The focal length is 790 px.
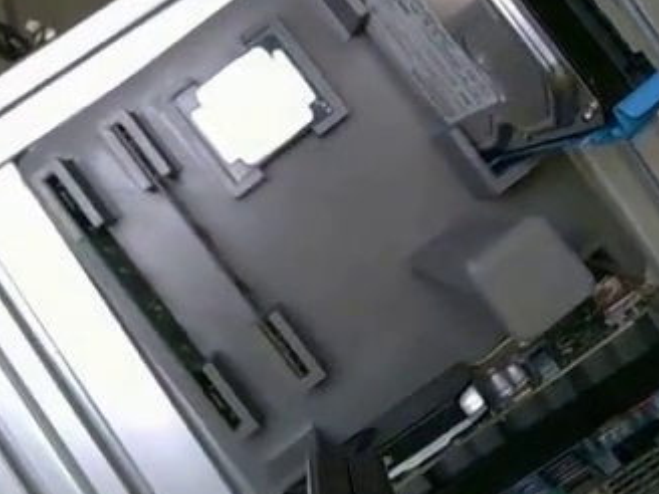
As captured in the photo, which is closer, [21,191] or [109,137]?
[109,137]

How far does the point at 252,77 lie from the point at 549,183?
14.5 centimetres

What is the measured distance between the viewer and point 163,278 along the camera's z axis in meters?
0.361

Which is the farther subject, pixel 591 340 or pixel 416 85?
pixel 416 85

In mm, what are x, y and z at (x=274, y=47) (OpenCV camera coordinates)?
(-25, -90, 349)

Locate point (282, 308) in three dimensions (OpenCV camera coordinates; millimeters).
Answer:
(-22, 27, 364)

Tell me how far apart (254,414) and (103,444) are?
0.074 meters

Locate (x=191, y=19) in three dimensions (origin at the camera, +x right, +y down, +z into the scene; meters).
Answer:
(-0.065, -0.107, 0.362)

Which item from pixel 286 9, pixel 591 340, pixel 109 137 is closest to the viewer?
pixel 591 340

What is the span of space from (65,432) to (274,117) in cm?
17.5

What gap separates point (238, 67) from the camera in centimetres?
34.4

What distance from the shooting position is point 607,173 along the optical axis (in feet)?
1.244

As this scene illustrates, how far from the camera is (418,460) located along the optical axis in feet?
0.964

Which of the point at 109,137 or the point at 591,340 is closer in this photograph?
the point at 591,340

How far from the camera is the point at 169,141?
13.99 inches

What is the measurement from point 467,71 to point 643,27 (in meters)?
0.155

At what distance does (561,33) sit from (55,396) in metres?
0.275

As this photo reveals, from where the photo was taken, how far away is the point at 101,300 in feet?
1.203

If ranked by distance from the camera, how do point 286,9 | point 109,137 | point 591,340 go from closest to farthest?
point 591,340 < point 109,137 < point 286,9

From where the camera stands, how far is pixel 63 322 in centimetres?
36.6

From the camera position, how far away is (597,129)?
0.772ft

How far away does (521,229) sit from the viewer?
232 millimetres

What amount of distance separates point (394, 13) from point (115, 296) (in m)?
0.178
